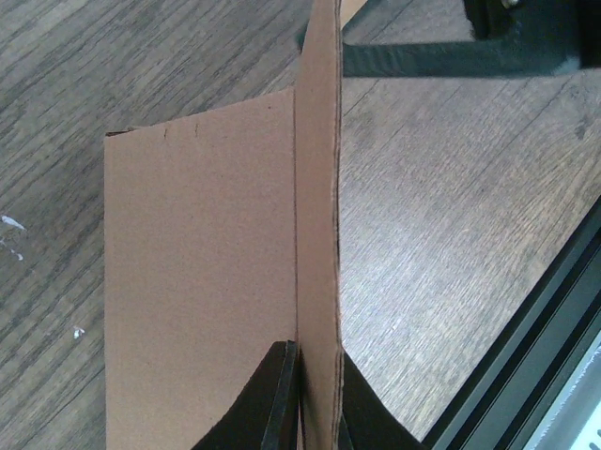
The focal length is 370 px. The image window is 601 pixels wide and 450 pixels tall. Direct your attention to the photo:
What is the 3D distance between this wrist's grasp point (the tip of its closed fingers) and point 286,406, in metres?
0.029

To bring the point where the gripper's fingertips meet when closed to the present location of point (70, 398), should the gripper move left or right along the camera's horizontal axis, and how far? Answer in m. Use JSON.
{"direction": "left", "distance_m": 0.120}

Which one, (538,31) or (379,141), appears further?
(379,141)

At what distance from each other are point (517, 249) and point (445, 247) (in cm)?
5.7

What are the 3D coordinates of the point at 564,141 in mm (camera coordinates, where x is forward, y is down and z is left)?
(263, -63, -189)

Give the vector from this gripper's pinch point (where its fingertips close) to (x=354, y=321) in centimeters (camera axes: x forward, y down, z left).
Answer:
(12.8, 2.2, -3.0)

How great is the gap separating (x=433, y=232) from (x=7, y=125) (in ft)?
0.803

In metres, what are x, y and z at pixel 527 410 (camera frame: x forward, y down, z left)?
(0.250, 0.125, -0.153)

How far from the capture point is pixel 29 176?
0.184 metres

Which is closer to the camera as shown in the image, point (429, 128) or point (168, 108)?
point (168, 108)

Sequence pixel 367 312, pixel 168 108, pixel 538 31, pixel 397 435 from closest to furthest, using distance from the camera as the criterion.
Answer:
pixel 397 435, pixel 538 31, pixel 168 108, pixel 367 312

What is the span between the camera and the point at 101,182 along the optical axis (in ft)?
0.630

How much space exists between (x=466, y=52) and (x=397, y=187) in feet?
0.424

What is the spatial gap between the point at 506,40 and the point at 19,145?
216 mm

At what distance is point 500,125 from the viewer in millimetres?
251

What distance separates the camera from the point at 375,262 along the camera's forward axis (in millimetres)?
227

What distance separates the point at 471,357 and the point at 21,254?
0.271 m

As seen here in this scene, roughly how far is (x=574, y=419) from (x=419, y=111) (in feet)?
0.791

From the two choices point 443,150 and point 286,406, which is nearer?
point 286,406

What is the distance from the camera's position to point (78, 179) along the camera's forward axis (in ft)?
0.621

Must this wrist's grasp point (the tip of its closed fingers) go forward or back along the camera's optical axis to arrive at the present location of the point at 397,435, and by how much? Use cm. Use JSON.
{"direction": "back", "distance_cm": 4.2}

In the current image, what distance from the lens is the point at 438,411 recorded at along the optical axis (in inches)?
9.29

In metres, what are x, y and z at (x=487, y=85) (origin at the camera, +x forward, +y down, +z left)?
(0.249, -0.097, -0.125)

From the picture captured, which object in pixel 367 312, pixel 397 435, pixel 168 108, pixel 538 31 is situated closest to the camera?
pixel 397 435

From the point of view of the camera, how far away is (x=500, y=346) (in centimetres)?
24.7

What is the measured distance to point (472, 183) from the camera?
245 millimetres

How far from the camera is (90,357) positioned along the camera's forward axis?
0.189m
